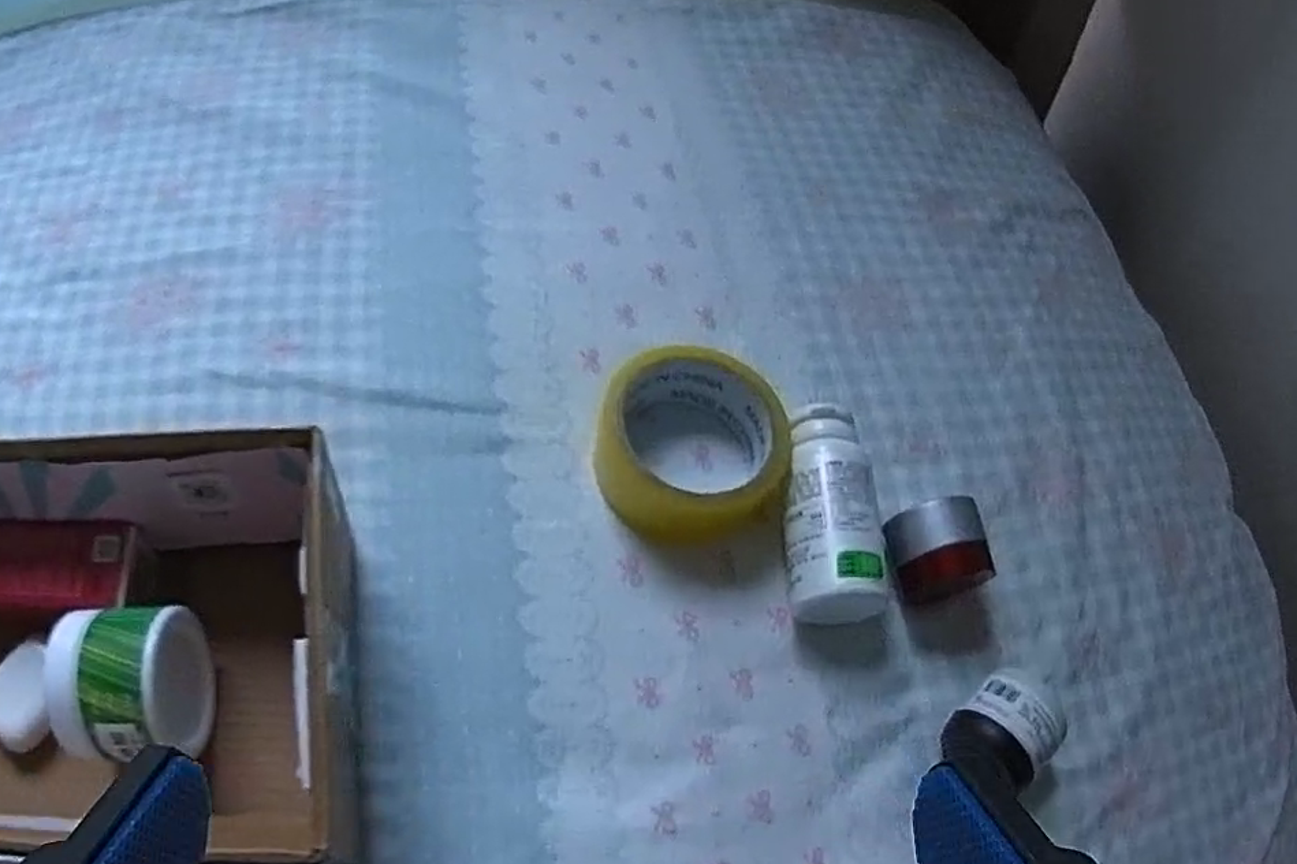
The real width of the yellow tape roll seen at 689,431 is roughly 9.4 cm.
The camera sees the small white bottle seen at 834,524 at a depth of 37.8 cm.
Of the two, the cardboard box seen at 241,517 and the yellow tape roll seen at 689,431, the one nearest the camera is the cardboard box.
